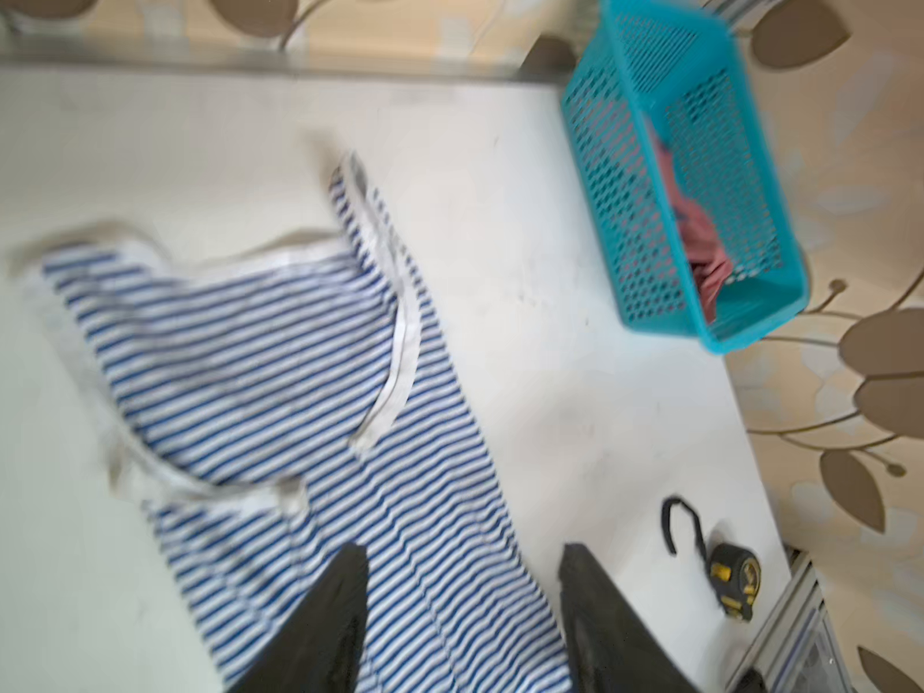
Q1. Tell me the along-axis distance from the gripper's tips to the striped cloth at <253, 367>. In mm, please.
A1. 173 mm

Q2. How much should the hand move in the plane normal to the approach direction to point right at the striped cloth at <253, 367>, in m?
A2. left 0.144 m, down 0.044 m

